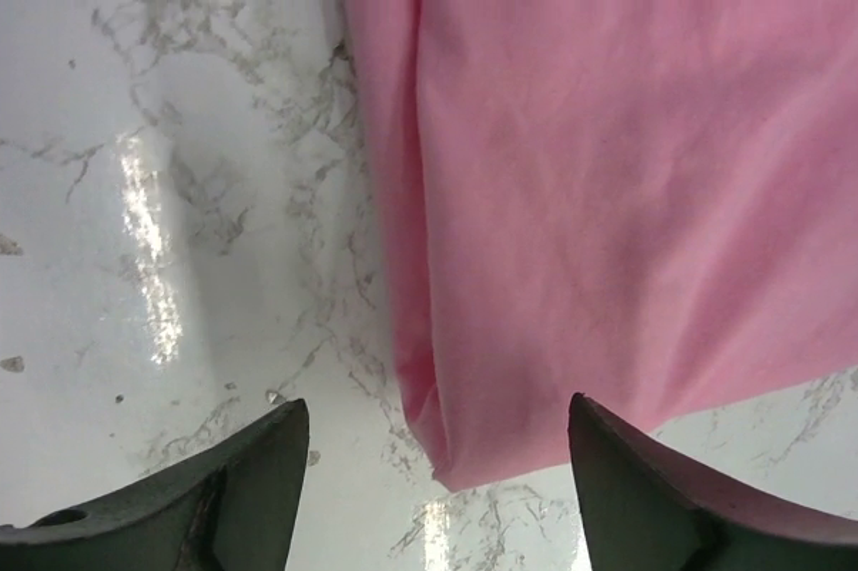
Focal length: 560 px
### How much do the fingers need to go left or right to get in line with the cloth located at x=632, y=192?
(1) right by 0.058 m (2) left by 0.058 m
(1) right by 0.058 m

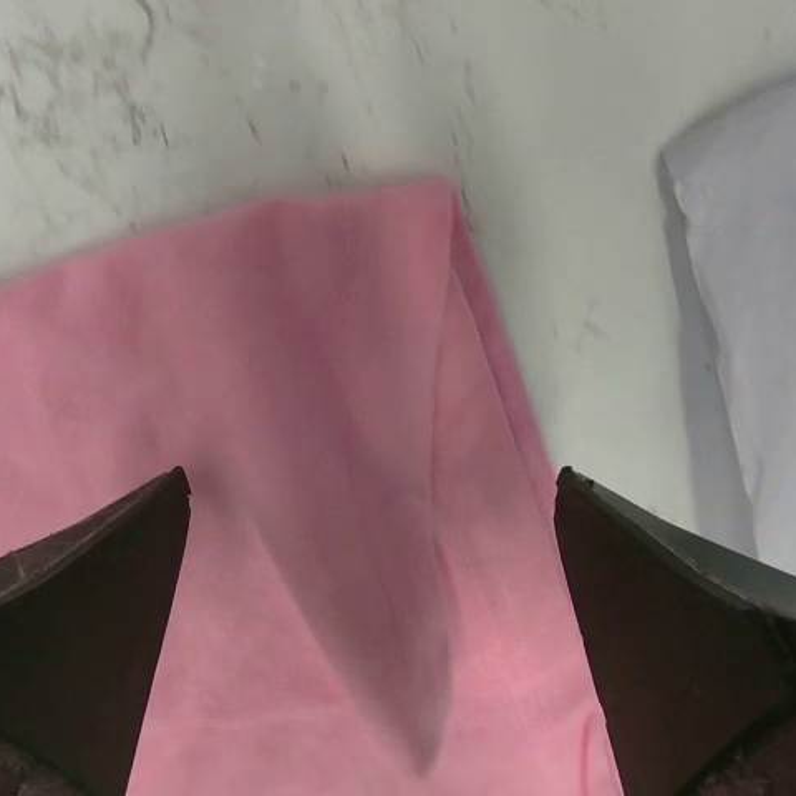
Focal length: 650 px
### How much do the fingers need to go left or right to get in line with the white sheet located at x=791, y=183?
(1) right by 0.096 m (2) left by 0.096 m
(1) right by 0.096 m

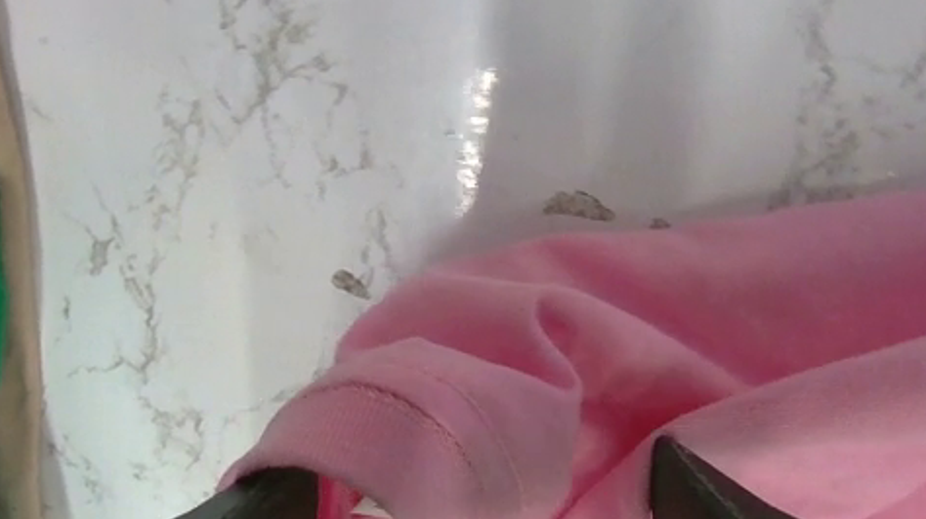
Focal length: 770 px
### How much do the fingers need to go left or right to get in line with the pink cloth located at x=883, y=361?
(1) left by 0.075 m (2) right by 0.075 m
(2) right by 0.075 m

